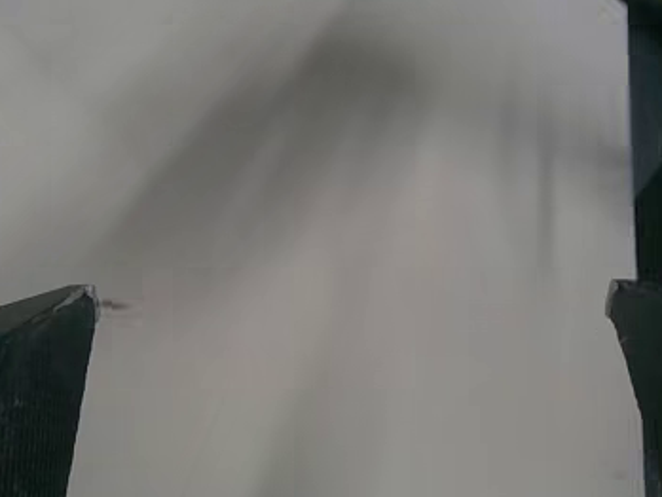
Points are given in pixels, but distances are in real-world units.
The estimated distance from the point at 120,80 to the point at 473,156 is 151 millimetres.
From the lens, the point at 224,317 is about 209 millimetres away.
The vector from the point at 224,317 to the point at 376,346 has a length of 47 millimetres.
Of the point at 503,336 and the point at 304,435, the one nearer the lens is the point at 304,435.
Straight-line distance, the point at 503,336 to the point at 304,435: 88 millimetres.
